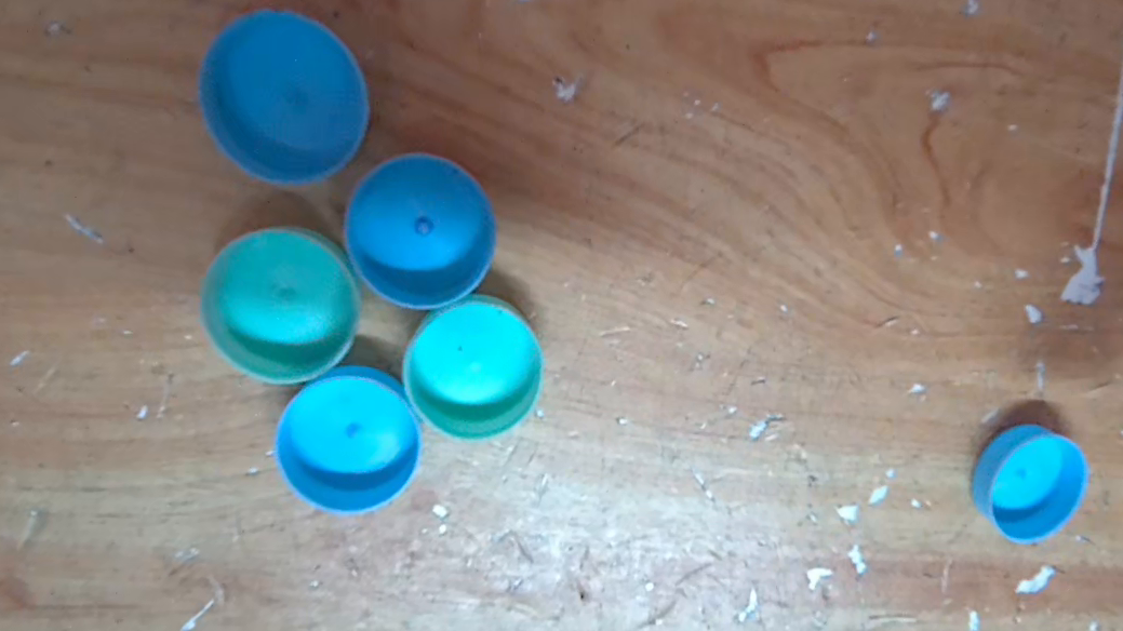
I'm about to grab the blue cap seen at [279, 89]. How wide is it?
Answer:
2.7 centimeters
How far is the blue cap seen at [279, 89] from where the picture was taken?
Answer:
12.4 centimeters
